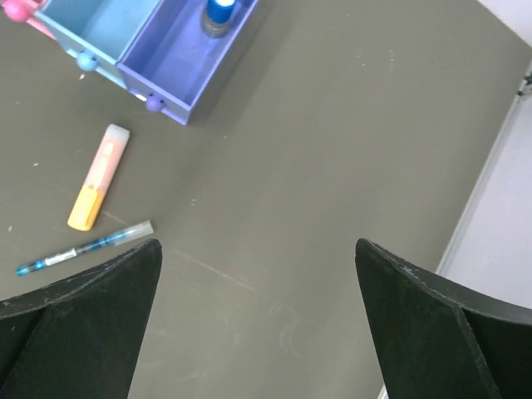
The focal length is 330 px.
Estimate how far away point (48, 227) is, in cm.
34.7
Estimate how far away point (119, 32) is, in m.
0.358
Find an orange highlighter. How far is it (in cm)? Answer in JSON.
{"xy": [87, 205], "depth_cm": 34.1}
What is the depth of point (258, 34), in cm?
40.2
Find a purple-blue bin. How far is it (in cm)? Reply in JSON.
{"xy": [172, 61], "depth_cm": 37.3}
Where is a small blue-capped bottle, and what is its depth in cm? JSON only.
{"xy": [220, 24], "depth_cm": 36.0}
